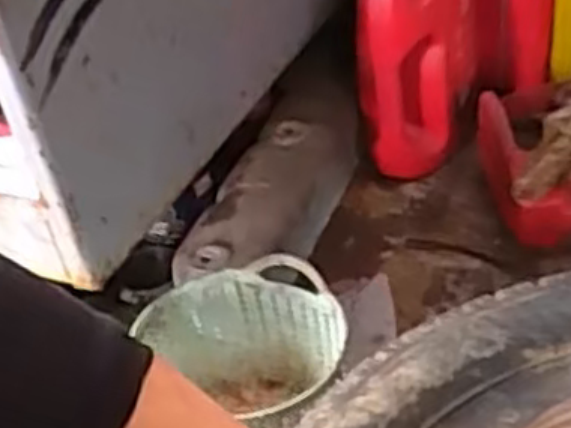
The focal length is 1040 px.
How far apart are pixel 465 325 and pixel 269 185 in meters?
0.36

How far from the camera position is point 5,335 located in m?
0.33

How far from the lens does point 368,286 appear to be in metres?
1.06

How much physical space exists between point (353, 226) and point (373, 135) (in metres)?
0.10

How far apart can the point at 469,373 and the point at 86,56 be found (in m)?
0.37

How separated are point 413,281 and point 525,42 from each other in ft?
1.08

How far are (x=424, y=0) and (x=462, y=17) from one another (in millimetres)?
56

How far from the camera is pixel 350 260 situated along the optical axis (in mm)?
1127

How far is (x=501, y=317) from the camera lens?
0.79 meters

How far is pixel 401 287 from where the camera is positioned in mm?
1083

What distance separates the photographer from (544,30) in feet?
3.84

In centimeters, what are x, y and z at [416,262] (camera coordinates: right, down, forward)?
(14.0, 5.1, 109.2)

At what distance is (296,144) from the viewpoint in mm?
1151

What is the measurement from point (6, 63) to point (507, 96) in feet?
1.85

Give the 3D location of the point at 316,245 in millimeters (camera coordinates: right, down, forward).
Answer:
(35, 34, 1137)

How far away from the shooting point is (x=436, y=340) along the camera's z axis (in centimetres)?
77.1

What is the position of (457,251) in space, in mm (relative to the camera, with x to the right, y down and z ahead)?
(181, 39, 1076)

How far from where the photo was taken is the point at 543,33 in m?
1.18
